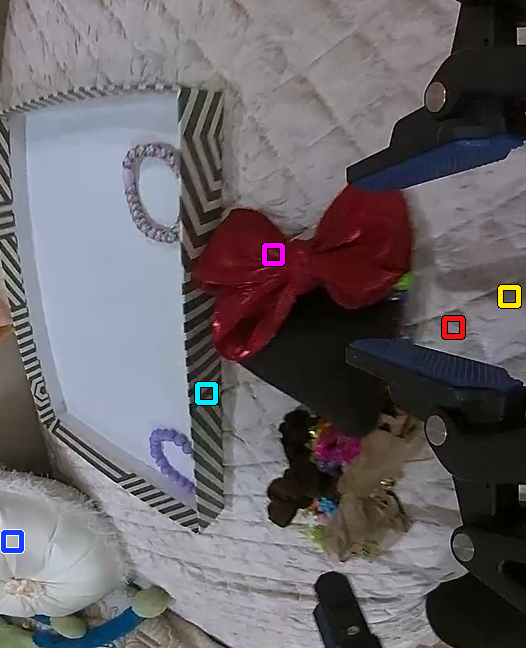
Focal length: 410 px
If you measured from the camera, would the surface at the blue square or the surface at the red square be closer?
The surface at the red square.
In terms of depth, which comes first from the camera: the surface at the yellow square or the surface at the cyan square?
The surface at the yellow square.
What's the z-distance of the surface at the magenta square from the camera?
About 17 cm.
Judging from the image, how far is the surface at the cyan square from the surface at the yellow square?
About 18 cm.
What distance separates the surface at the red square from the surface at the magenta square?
About 9 cm.
